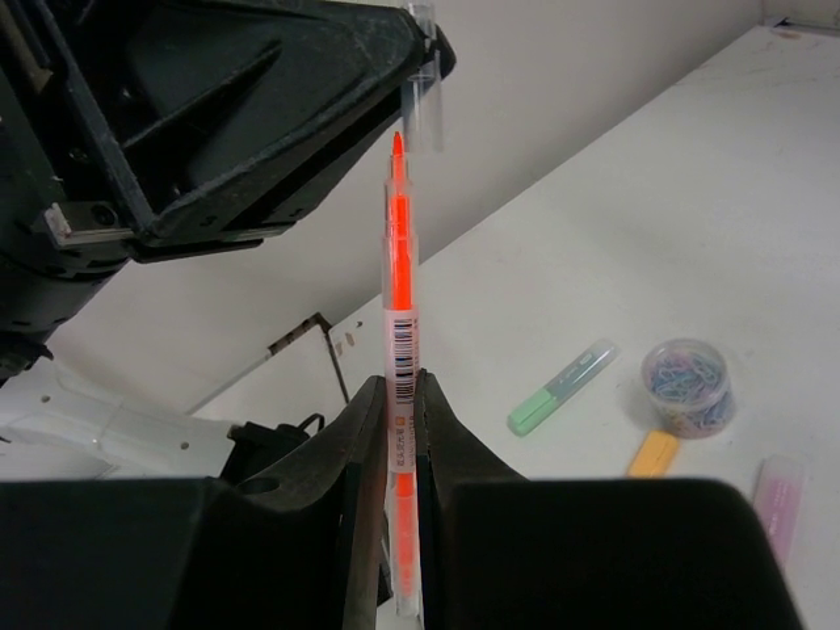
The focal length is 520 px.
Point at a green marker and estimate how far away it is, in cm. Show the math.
Position in the image: (563, 386)
Edges: (512, 429), (613, 345)
Apparent span = √((613 − 512)² + (429 − 345)²) = 131 px
Real span ≈ 12.0 cm
Depth = focal length × real span ÷ apparent span = 520 × 12.0 ÷ 131 = 47.6 cm
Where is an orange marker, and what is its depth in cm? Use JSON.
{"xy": [397, 281], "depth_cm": 13.8}
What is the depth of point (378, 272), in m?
0.744
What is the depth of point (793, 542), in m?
0.326
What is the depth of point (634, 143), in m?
0.641
